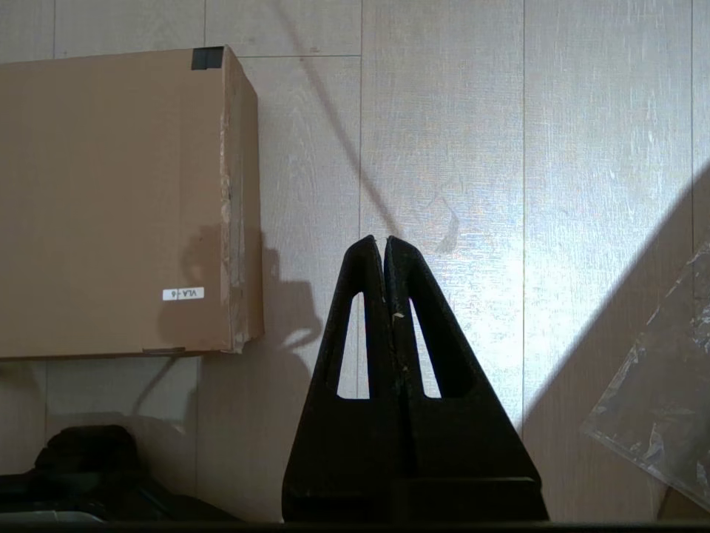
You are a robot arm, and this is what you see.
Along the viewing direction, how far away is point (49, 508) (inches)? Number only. 14.1
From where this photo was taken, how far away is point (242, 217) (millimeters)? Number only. 563
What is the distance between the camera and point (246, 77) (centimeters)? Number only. 67.3
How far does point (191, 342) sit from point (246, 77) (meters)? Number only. 0.394
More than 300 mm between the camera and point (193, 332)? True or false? true
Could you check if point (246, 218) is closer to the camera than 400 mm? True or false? false
